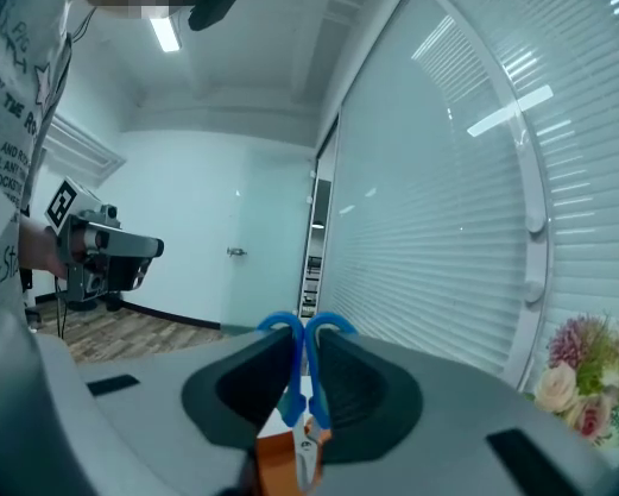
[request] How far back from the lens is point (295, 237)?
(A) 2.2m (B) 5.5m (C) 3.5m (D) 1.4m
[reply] A
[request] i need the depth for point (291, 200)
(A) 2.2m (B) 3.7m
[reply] A
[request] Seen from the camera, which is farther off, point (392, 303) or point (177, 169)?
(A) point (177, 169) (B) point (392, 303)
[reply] A
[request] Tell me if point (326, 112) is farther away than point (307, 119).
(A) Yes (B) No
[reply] B
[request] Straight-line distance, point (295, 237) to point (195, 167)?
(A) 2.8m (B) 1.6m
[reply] B
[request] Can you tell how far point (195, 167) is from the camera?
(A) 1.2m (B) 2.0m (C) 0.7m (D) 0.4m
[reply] B
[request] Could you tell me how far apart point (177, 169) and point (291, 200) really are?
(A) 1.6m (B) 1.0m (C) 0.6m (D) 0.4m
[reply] A
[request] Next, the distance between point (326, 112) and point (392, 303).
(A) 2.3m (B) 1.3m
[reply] A
